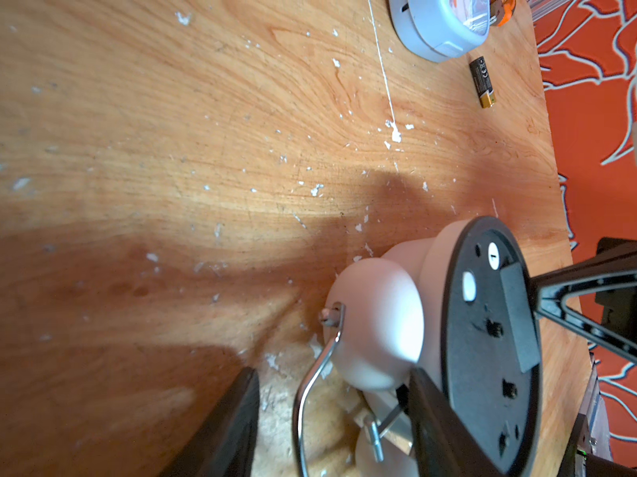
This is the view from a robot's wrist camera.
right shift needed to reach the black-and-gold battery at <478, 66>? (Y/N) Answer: Y
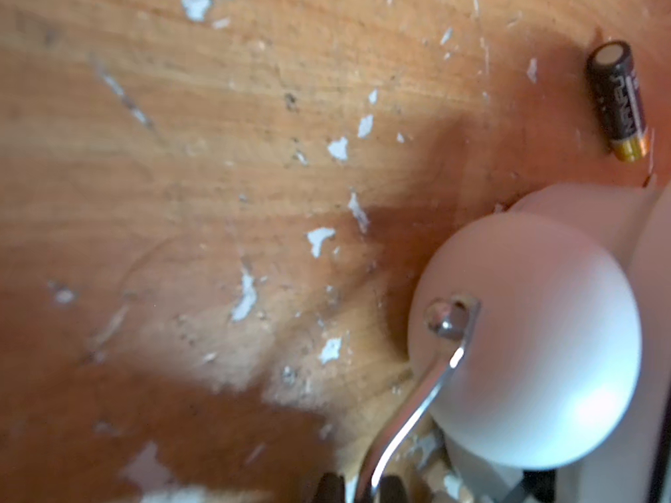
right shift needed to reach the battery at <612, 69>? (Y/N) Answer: Y
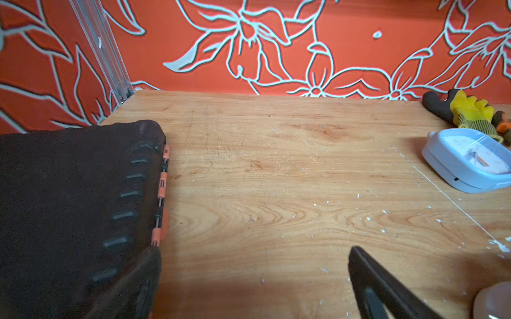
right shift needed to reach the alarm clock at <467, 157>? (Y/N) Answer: Y
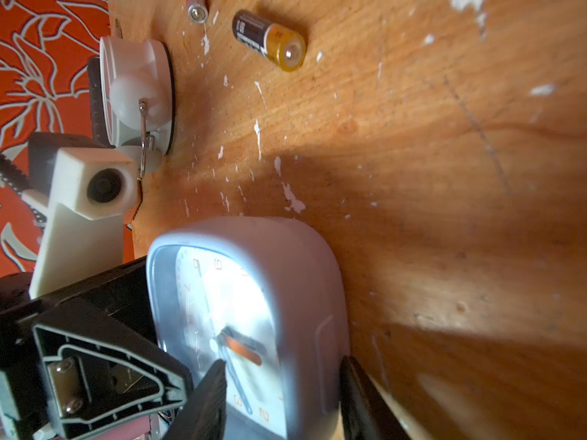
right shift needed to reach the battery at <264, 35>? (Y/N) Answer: N
